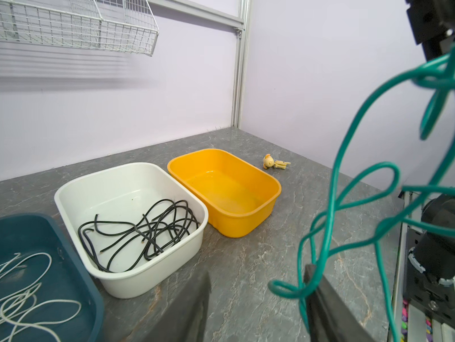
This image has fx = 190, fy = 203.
Which way should the end effector shift to line up with the white bin at (117, 193), left or right? Answer: Left.
Which way should the end effector shift to line up with the yellow bin at (237, 191), left or right? Answer: Left.
Which way should the end effector shift to line up with the teal bin at (26, 234), left or right? Answer: Left.
How far must I push the gripper forward so the fingertips line up with the teal bin at (26, 234), in centimetres? Answer: 14.6 cm.
